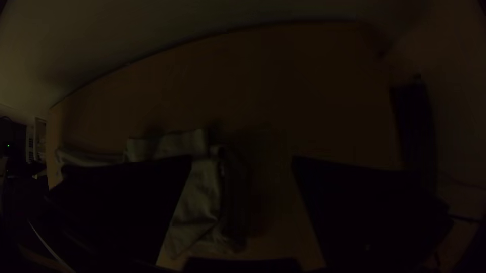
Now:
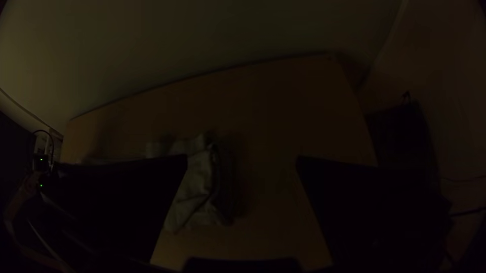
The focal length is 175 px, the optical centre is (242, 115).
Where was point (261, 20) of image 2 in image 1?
out of view
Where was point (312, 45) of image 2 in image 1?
[334, 9]
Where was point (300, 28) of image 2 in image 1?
out of view
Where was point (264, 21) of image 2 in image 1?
out of view
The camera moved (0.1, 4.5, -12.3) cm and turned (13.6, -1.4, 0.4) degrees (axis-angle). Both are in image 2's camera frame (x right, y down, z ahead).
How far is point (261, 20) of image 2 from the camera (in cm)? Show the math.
In image 1: out of view, so can't triangulate
Depth by eye ≈ 36.5 cm
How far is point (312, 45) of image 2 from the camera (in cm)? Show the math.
In image 1: (334, 9)
Lens distortion: too large to triangulate
Depth by eye ≈ 44.7 cm
